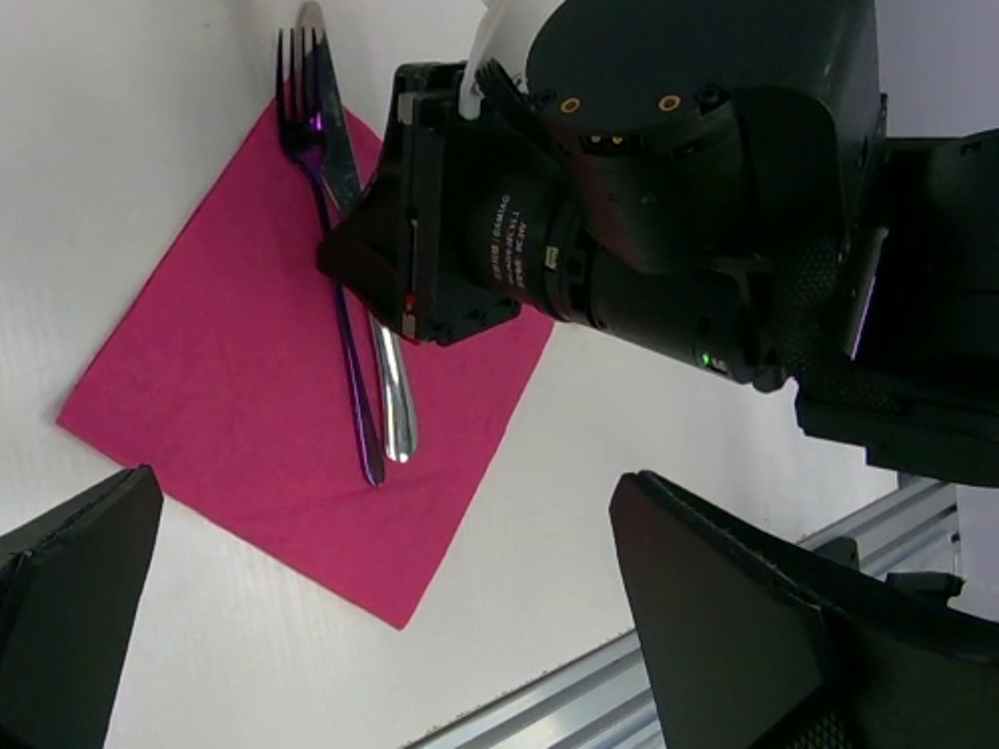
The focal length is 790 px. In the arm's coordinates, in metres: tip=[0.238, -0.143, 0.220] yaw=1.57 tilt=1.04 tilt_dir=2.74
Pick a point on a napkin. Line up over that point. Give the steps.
Napkin: at (241, 389)
Going straight down, the gripper lands at: (111, 456)
Offset right in the picture ≈ 0.056 m
Offset up in the picture ≈ 0.029 m
Picture right, in the arm's axes = (cos(yaw), sin(yaw)) = (cos(1.57), sin(1.57)) = (0.001, 1.000)
Picture up, in the arm's axes = (-sin(yaw), cos(yaw)) = (-1.000, 0.001)
Move = offset right * picture right + offset up * picture up = 0.056 * (0.001, 1.000) + 0.029 * (-1.000, 0.001) = (-0.029, 0.056) m
New position = tip + move = (0.238, -0.143) + (-0.029, 0.056) = (0.209, -0.087) m
Distance to move = sqrt((-0.029)^2 + 0.056^2) = 0.063 m
Lined up to begin with (within 0.02 m)? 0.063 >= 0.02, so no
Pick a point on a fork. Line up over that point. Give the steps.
Fork: at (355, 359)
Going straight down, the gripper lands at: (111, 456)
Offset right in the picture ≈ 0.113 m
Offset up in the picture ≈ 0.044 m
Picture right, in the arm's axes = (cos(yaw), sin(yaw)) = (cos(1.57), sin(1.57)) = (0.001, 1.000)
Picture up, in the arm's axes = (-sin(yaw), cos(yaw)) = (-1.000, 0.001)
Move = offset right * picture right + offset up * picture up = 0.113 * (0.001, 1.000) + 0.044 * (-1.000, 0.001) = (-0.044, 0.113) m
New position = tip + move = (0.238, -0.143) + (-0.044, 0.113) = (0.194, -0.030) m
Distance to move = sqrt((-0.044)^2 + 0.113^2) = 0.121 m
Lined up to begin with (within 0.02 m)? 0.121 >= 0.02, so no
